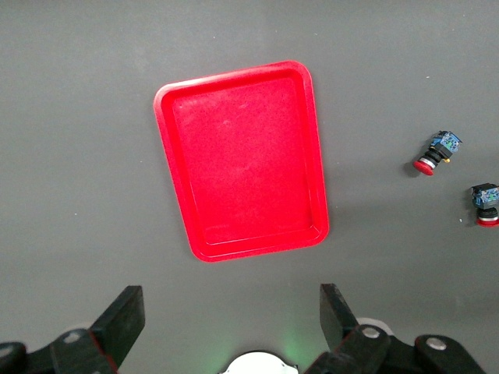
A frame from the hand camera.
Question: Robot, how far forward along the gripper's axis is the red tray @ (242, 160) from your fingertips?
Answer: 0.401 meters

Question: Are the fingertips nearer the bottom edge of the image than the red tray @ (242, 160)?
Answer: yes

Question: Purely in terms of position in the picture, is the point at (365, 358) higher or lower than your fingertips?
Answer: lower

